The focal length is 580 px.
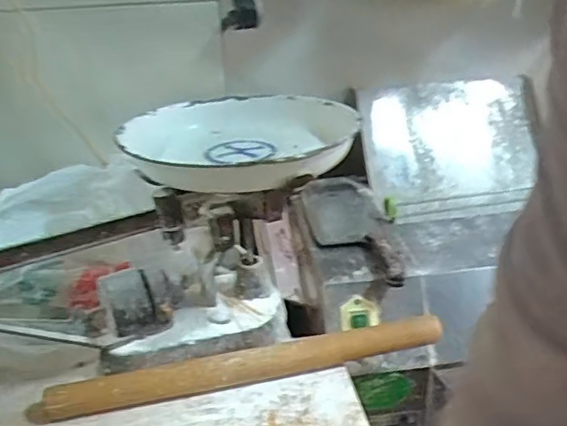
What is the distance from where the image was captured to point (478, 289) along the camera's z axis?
79.5cm

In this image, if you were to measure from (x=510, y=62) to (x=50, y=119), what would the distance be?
32.35 inches

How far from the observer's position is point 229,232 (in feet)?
1.999

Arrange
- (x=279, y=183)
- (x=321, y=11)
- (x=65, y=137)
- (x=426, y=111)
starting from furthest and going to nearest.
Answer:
(x=426, y=111) → (x=321, y=11) → (x=65, y=137) → (x=279, y=183)

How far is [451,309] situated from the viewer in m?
0.792

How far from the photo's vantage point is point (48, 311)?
2.258ft

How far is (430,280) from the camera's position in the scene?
0.779 metres

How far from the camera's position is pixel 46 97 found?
28.87 inches

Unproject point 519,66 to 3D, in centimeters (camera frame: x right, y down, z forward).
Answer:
(44.7, -27.7, 109.3)

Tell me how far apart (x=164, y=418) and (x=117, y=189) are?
0.923 feet

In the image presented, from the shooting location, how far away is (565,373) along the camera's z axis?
0.276 metres

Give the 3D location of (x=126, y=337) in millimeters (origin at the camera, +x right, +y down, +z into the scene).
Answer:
(-177, 140, 652)

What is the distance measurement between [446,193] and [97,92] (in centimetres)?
60.4

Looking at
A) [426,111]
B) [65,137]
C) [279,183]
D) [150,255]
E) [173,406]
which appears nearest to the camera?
[279,183]

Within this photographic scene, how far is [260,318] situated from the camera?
0.690m

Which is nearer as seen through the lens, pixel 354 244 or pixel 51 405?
pixel 51 405

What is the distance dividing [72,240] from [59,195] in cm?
13.6

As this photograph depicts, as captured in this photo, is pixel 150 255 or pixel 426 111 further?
pixel 426 111

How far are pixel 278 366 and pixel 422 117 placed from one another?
596mm

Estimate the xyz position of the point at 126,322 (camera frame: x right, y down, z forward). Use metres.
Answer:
(-0.168, 0.117, 0.619)

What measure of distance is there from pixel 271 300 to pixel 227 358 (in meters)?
0.100

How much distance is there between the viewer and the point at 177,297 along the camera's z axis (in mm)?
653

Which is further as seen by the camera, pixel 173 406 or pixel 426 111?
pixel 426 111
